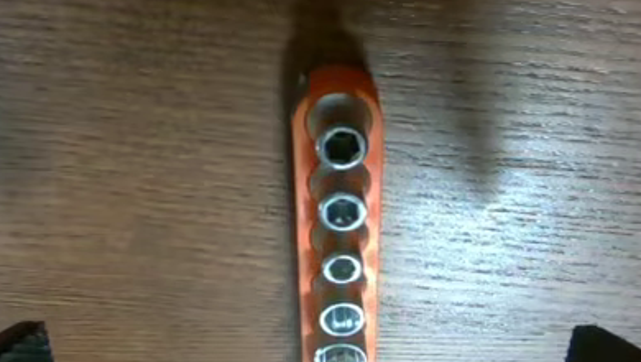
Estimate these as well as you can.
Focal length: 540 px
Input: Where in the image do you see an orange socket rail, and how far from the camera (in millimetres)? (Use missing if it's out of view.)
Output: (x=341, y=270), 103 mm
